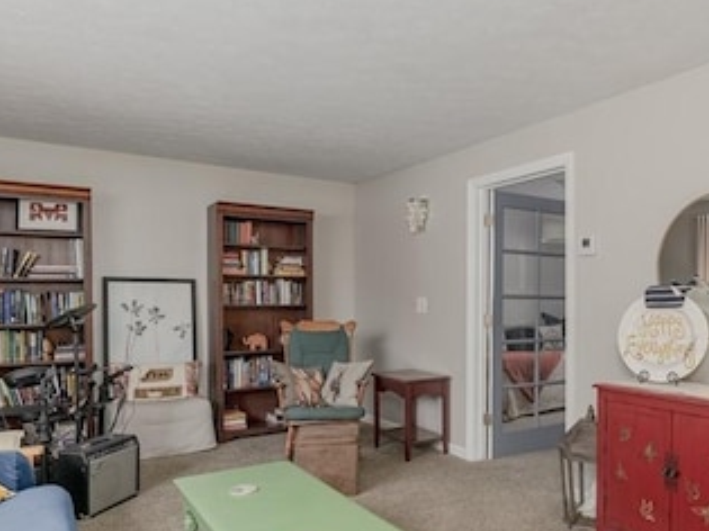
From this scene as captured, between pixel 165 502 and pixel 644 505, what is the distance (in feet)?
8.60

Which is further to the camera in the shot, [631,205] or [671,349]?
[631,205]

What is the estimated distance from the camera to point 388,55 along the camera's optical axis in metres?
2.76

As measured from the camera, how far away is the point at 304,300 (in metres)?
5.40

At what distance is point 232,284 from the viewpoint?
5.28 meters

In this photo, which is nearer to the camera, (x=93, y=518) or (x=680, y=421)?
(x=680, y=421)

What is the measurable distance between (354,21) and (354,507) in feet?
6.22

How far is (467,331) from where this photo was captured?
4111mm

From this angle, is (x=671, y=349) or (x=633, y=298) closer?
(x=671, y=349)

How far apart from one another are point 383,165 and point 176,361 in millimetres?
2313

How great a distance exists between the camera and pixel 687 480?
2.02 metres

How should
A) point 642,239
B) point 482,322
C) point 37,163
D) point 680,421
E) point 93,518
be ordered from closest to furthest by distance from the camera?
point 680,421 → point 642,239 → point 93,518 → point 482,322 → point 37,163

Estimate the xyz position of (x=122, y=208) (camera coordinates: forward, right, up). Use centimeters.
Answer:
(513, -171, 42)

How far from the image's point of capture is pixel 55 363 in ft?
15.3

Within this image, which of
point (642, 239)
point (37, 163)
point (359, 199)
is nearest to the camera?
point (642, 239)

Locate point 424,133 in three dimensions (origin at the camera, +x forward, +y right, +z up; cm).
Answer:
(398, 51, 87)

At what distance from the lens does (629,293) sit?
9.22ft

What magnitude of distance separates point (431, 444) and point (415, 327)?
96 cm

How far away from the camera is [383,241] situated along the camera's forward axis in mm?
5336

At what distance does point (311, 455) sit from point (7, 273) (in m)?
2.57

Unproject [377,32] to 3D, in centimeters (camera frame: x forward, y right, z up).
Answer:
(254, 13, 96)

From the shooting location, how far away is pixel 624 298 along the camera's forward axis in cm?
284

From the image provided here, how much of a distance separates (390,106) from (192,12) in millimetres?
1272
